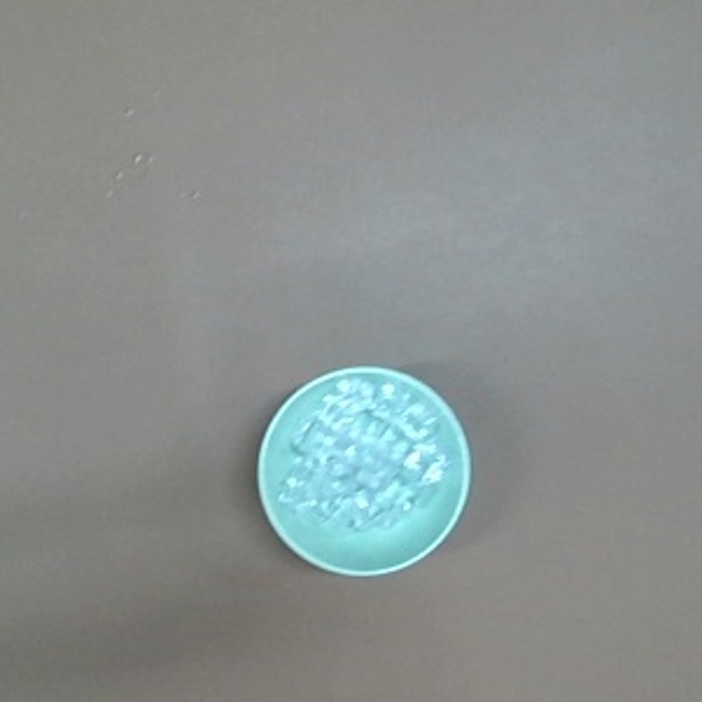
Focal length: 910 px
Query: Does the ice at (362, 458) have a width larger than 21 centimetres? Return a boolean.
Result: false
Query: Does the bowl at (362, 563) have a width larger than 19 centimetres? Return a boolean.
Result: false
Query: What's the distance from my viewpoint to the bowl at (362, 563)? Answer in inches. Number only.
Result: 23.1
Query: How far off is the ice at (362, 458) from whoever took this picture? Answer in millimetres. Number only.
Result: 596
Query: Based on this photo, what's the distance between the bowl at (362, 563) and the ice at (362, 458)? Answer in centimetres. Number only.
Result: 6.9
